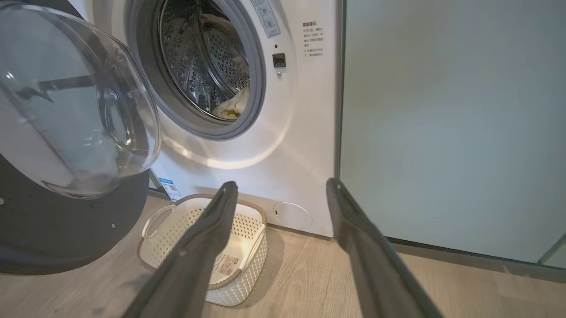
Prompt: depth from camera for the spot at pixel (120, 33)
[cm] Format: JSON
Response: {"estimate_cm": 43.5}

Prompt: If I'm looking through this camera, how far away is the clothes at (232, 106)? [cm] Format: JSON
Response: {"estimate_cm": 62.4}

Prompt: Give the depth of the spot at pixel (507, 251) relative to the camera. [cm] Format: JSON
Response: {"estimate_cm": 41.2}

